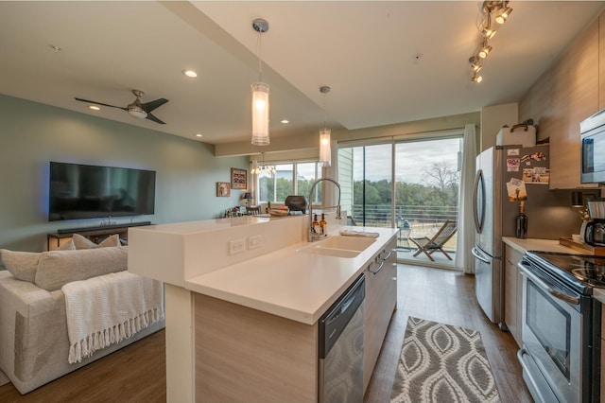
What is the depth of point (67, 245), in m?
2.225
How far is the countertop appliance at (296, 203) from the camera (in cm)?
231.2
